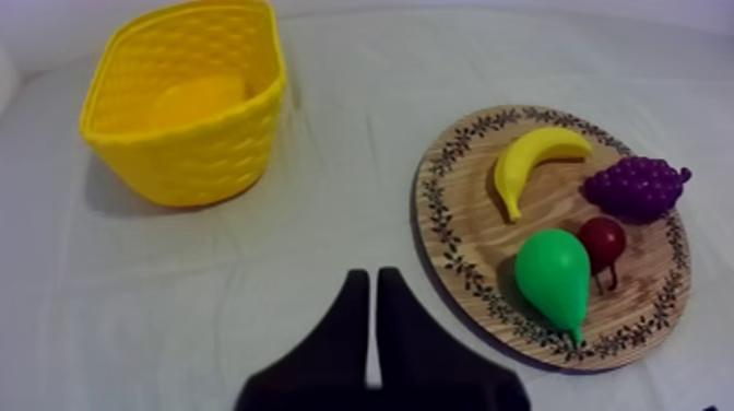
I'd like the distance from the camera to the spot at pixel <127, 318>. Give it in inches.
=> 13.1
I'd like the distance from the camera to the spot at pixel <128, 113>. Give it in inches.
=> 16.1
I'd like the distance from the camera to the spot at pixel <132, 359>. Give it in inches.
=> 12.2
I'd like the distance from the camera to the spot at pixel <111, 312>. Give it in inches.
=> 13.1
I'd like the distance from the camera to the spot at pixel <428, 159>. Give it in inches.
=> 17.3
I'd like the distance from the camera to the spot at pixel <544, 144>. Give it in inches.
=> 16.9
